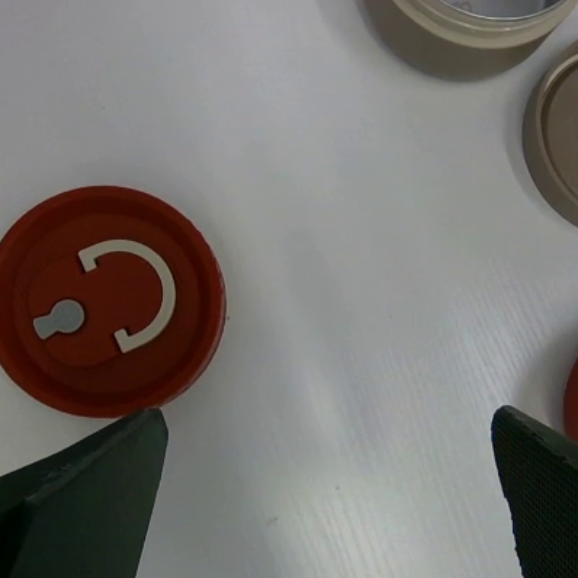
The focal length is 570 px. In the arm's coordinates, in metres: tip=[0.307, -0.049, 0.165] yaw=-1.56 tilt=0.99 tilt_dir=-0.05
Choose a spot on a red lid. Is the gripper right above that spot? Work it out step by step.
Red lid: pixel (103, 289)
Where the gripper would land: (303, 420)
Offset right in the picture ≈ -0.098 m
Offset up in the picture ≈ 0.064 m
Picture right, in the arm's axes = (cos(yaw), sin(yaw)) = (cos(-1.56), sin(-1.56)) = (0.011, -1.000)
Picture up, in the arm's axes = (-sin(yaw), cos(yaw)) = (1.000, 0.011)
Move = offset right · picture right + offset up · picture up = -0.098 · (0.011, -1.000) + 0.064 · (1.000, 0.011) = (0.063, 0.099) m
Goal = tip + move = (0.307, -0.049) + (0.063, 0.099) = (0.370, 0.050) m
Length of the move = √(0.063² + 0.099²) = 0.117 m
Lined up (within 0.02 m)? 0.117 ≥ 0.02, so no
